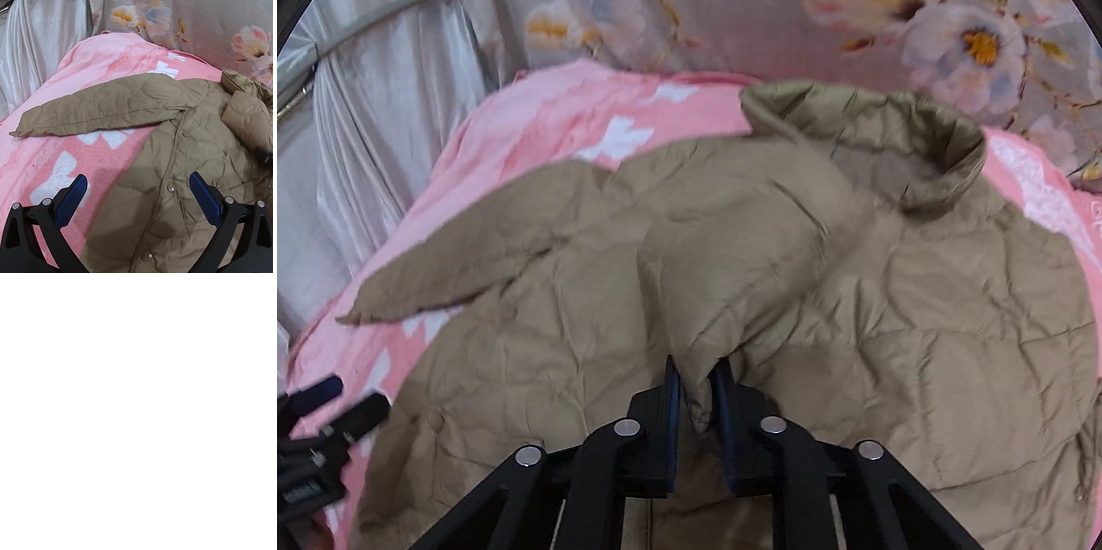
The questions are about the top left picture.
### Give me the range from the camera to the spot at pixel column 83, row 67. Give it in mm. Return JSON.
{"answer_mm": 398}

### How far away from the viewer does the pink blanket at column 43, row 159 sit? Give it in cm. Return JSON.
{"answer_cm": 19.2}

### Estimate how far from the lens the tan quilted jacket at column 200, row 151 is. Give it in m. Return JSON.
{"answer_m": 0.183}

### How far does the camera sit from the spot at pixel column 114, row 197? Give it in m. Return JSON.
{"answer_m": 0.143}

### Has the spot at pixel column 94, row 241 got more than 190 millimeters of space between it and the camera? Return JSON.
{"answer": false}

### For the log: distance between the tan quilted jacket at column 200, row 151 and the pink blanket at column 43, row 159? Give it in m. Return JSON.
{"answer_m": 0.274}

